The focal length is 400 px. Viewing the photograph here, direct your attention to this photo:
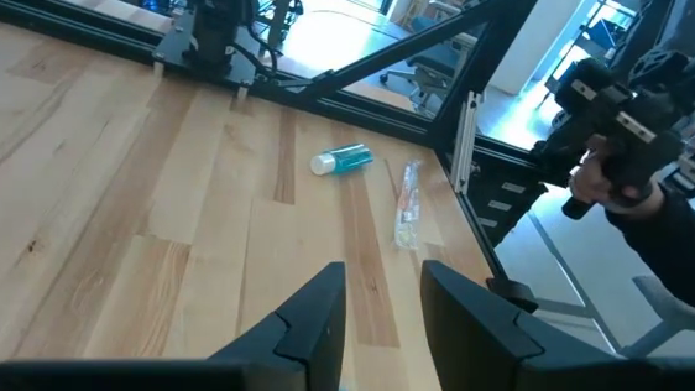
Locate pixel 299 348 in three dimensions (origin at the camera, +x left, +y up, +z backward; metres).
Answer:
(0.007, -0.023, -0.061)

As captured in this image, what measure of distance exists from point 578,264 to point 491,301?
253.6 centimetres

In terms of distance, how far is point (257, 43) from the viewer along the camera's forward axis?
0.563 metres

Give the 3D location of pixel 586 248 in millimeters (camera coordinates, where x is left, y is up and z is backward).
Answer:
(-1476, -325, -2432)

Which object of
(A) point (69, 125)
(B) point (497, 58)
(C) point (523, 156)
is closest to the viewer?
(A) point (69, 125)

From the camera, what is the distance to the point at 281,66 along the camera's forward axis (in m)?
0.635

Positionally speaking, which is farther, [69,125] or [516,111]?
[516,111]

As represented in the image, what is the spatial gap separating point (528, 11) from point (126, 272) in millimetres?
546

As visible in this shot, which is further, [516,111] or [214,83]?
[516,111]

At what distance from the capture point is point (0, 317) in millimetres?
237

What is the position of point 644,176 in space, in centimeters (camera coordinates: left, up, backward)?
(-29.8, 1.9, -39.6)

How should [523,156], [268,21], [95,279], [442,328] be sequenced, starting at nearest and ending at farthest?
[442,328] < [95,279] < [523,156] < [268,21]

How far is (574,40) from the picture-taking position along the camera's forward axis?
12.567ft

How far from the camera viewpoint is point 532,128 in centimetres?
366.1

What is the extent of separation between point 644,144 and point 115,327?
476 mm

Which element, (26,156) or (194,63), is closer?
(26,156)

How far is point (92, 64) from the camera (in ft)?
1.567

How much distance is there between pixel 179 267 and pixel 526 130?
374.7 cm

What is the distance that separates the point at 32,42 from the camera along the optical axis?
1.537 ft

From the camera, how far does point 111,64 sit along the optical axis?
1.619 feet

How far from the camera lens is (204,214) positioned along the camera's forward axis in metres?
0.360

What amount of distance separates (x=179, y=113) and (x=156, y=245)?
20.9cm

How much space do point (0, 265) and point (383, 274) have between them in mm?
292
